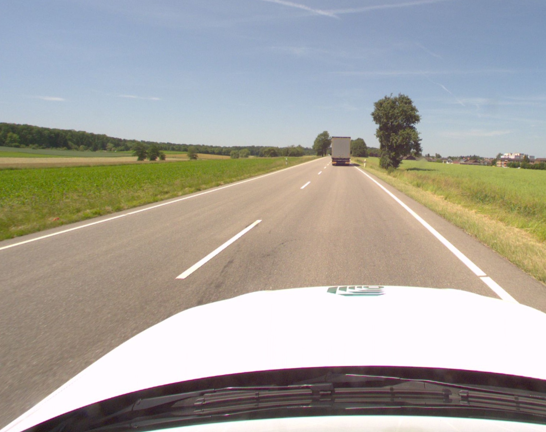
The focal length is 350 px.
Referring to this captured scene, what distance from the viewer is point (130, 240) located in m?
7.51

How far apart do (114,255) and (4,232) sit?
144 inches

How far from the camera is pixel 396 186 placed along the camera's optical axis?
1602cm

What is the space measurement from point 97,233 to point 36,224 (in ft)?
6.50

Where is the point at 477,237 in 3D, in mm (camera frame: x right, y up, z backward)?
(3678, -448, -5838)

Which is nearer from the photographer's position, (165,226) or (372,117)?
(165,226)

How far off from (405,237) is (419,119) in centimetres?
3970

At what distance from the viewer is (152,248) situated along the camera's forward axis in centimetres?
668

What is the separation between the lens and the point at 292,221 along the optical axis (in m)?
8.33

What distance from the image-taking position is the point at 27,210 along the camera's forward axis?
11272 millimetres

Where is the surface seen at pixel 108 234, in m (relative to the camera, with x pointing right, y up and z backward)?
(-3.22, -0.28, -8.26)

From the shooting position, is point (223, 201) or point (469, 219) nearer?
point (469, 219)

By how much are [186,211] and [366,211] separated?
5.00 m

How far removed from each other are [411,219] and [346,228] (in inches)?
68.7

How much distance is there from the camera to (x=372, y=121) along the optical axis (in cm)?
4276

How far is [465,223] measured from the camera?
689cm

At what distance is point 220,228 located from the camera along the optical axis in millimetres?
8094

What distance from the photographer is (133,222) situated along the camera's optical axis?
9.32 m

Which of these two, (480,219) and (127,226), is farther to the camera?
(127,226)

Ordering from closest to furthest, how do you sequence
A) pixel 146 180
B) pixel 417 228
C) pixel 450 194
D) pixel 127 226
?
pixel 417 228 < pixel 127 226 < pixel 450 194 < pixel 146 180

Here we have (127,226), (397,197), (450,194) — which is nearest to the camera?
(127,226)

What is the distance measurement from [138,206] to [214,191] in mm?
4119

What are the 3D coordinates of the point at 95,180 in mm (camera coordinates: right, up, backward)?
(-15796, 3580, -36808)
